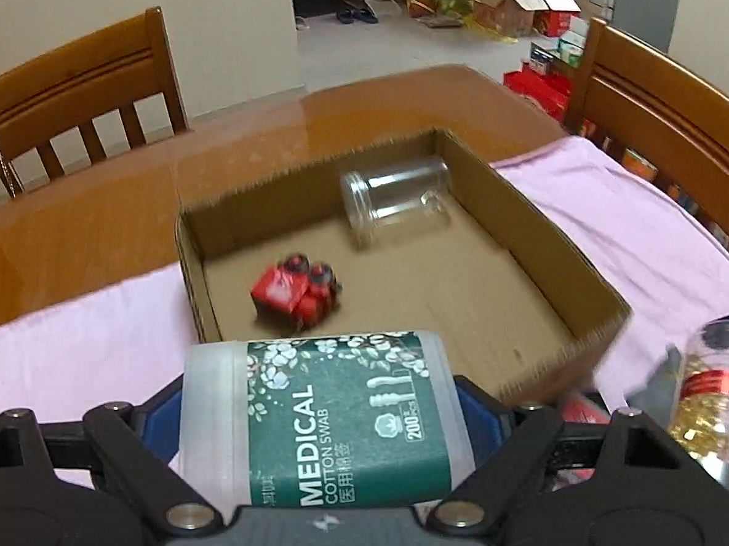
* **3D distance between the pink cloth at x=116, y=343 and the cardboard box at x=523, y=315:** 328mm
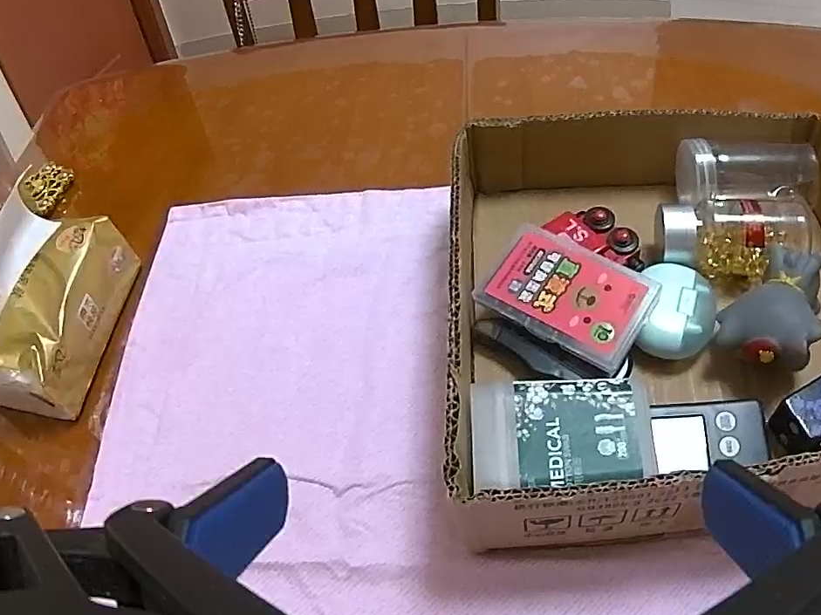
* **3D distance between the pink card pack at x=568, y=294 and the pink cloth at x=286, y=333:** 177mm
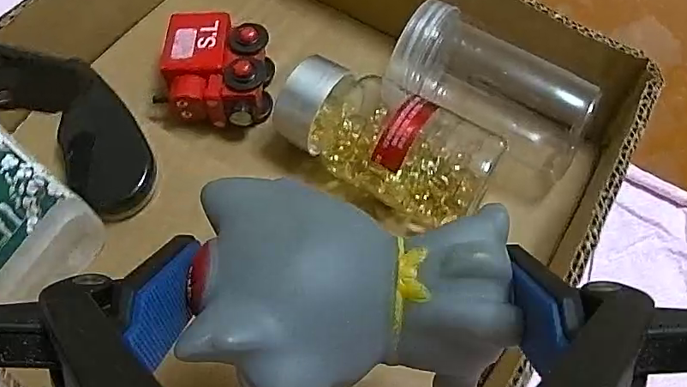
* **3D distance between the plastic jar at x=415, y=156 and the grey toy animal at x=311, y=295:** 134mm
